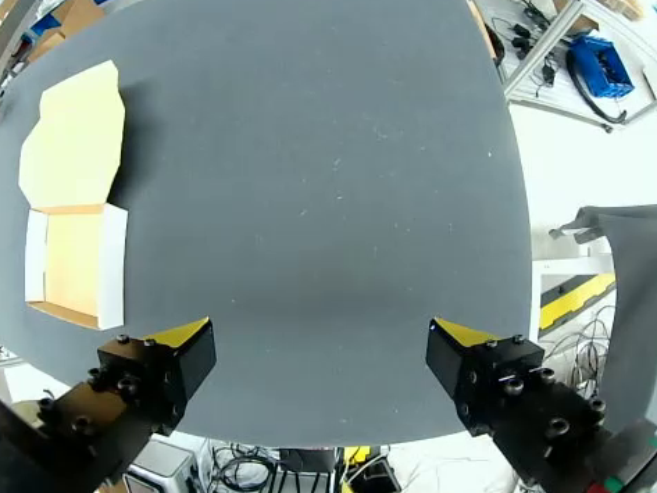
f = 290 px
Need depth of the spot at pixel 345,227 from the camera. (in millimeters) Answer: That's 279 millimetres.
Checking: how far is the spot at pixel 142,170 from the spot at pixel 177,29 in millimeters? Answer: Looks like 237 millimetres.
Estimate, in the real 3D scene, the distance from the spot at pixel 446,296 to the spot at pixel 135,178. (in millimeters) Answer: I get 375 millimetres.
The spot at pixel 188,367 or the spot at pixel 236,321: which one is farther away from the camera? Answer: I think the spot at pixel 236,321.
